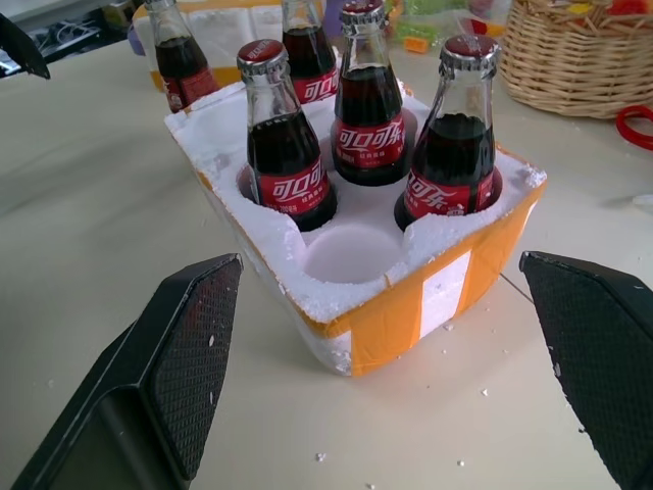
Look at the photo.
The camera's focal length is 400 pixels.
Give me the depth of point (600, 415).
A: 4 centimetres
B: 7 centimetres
B
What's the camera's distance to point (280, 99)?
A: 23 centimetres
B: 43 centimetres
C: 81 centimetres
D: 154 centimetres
A
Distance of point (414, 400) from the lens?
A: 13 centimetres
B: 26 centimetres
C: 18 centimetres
B
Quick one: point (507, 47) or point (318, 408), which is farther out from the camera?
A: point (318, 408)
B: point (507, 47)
B
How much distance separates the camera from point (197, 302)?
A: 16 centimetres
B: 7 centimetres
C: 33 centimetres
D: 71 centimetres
B
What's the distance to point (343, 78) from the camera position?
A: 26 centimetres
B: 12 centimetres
A
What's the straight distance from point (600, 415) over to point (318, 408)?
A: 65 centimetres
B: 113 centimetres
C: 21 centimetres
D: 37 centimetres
C
